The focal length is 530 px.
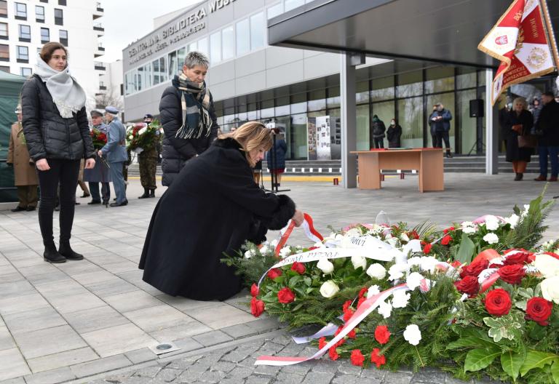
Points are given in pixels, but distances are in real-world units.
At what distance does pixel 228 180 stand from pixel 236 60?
25.6 metres

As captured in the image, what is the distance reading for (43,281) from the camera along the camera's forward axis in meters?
4.30

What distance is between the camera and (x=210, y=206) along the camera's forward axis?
3570 millimetres

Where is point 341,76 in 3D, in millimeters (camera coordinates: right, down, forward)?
(1625, -3031, 13750)

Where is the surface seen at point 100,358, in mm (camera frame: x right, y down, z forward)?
(-898, 836, 2635)

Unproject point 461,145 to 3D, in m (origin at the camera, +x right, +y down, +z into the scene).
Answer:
(7.41, -1.88, 21.39)

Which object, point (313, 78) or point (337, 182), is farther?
point (313, 78)

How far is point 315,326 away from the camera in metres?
3.03

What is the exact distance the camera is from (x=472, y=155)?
20750mm

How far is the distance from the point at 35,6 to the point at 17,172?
74.0 m

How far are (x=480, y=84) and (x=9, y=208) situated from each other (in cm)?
1699

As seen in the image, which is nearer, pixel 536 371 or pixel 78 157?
pixel 536 371

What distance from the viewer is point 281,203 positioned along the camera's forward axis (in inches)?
141

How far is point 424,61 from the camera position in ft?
45.3

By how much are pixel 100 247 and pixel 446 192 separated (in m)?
7.41

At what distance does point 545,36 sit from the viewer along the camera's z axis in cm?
671

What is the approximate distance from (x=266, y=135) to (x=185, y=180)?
0.63 meters

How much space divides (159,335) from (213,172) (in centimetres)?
112

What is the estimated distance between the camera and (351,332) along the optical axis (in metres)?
2.56

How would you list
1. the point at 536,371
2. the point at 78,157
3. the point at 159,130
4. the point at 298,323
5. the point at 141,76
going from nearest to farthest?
1. the point at 536,371
2. the point at 298,323
3. the point at 78,157
4. the point at 159,130
5. the point at 141,76

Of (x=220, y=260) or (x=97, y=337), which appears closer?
(x=97, y=337)

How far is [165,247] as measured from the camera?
3578 mm

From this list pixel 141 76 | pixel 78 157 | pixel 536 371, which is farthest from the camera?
pixel 141 76
